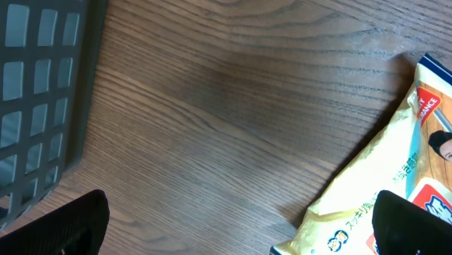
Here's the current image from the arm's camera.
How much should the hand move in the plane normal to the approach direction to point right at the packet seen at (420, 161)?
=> Move the gripper 144 millimetres right and 45 millimetres down.
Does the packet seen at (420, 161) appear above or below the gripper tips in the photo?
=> In the photo, the packet seen at (420, 161) is above the gripper tips.
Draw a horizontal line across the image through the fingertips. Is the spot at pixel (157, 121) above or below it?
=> In the image, the spot at pixel (157, 121) is above the fingertips.
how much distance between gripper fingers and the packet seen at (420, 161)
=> It measures 175 millimetres.
